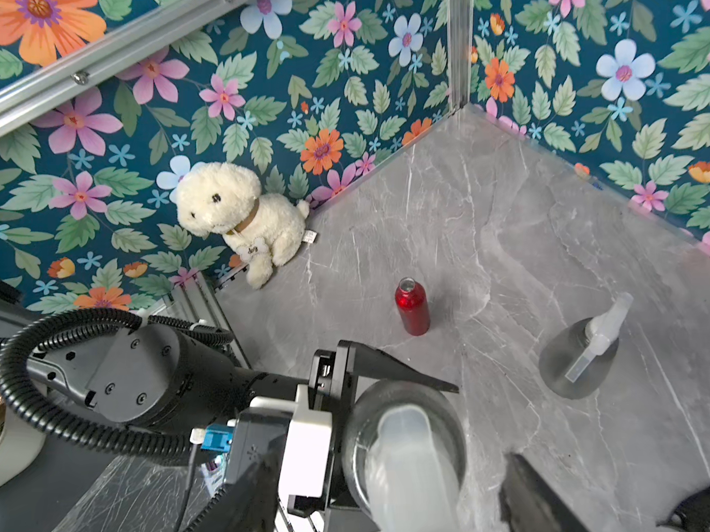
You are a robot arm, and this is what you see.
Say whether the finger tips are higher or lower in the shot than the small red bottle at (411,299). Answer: lower
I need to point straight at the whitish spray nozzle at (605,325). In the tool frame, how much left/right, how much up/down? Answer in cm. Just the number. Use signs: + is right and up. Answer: +23.3, -11.5
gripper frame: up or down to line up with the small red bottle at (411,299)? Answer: down
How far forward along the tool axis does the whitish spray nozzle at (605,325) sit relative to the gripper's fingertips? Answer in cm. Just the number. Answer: 24.3
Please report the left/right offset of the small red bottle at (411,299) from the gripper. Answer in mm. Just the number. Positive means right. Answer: +46
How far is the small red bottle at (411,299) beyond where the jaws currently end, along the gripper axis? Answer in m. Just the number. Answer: 0.382
